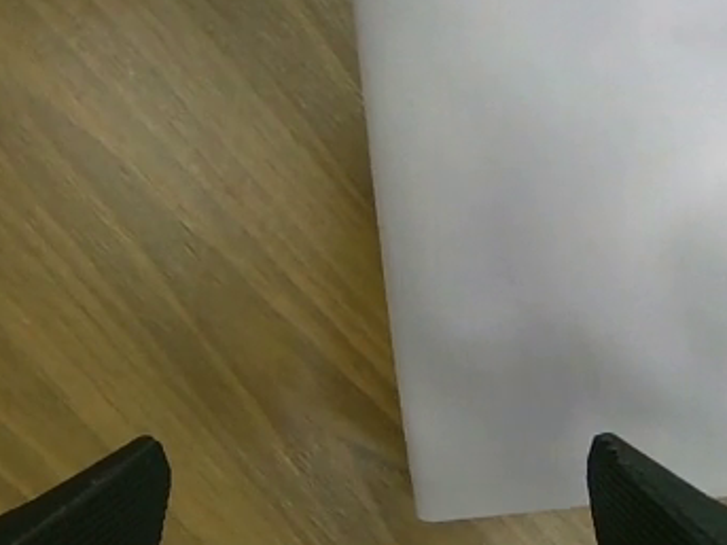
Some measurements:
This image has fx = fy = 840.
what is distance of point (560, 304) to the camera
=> Around 17.1 cm.
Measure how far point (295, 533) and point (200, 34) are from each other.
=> Around 11.0 cm.
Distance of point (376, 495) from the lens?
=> Around 18.5 cm.
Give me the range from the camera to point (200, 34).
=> Around 16.9 cm.
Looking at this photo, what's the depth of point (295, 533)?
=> Around 19.0 cm.
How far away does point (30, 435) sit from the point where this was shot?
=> Around 19.3 cm.
